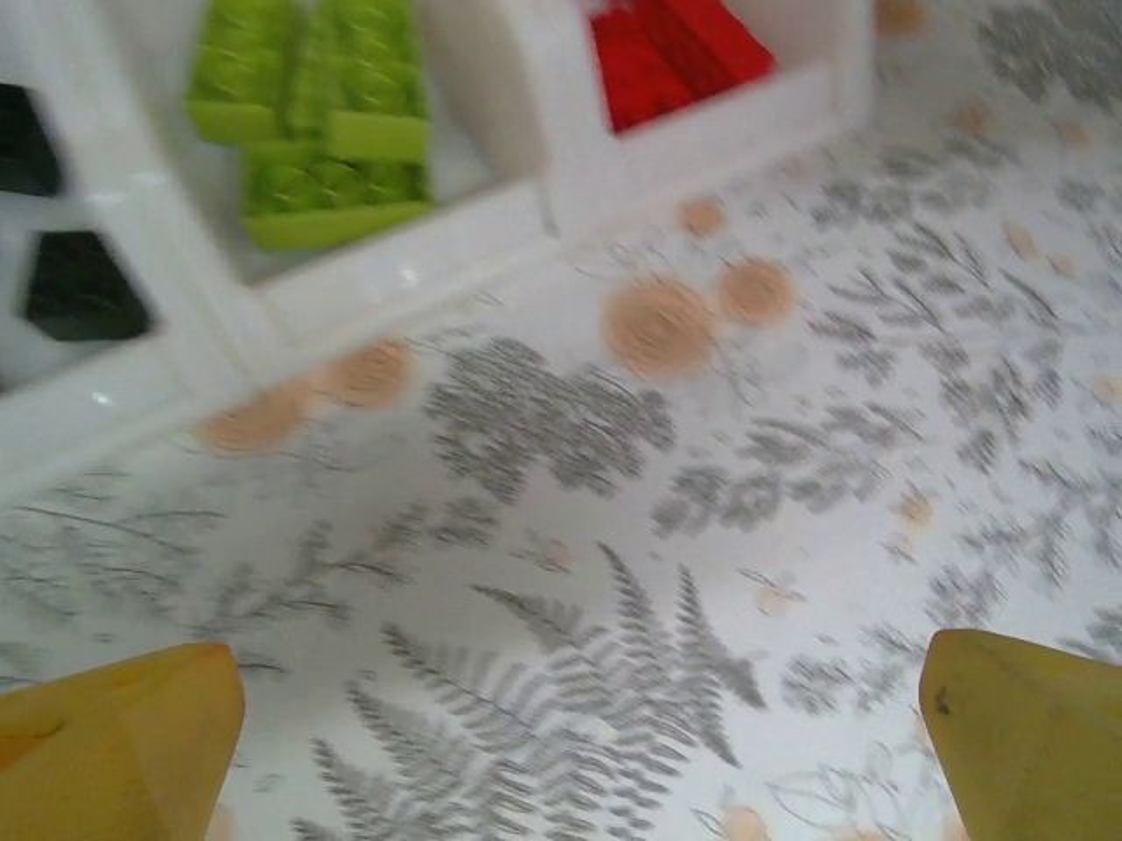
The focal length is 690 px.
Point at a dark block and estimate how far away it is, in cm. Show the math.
Pixel: (79, 296)
Endpoints: (87, 232), (87, 340)
Span in pixels = 340 - 232 = 108 px
Actual span ~ 3.6 cm
Depth = focal length * actual span / span in pixels = 690 * 3.6 / 108 = 23.0 cm
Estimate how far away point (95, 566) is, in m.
0.211
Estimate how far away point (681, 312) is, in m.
0.257
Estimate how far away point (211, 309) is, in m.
0.188
